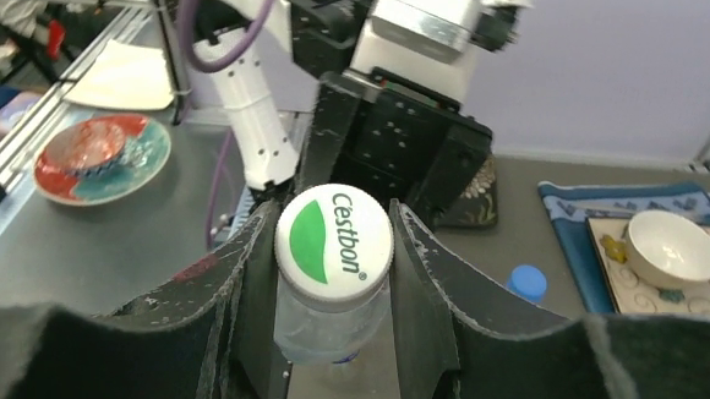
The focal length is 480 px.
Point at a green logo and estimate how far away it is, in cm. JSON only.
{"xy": [307, 230], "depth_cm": 12.0}
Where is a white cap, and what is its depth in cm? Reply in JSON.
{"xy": [334, 234], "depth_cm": 12.0}
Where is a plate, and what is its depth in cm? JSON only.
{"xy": [147, 148], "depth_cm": 82.6}
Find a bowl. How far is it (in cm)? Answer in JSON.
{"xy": [672, 252], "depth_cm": 68.1}
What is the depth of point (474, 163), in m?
0.227
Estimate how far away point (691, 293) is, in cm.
66.7
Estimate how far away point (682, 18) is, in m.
0.748
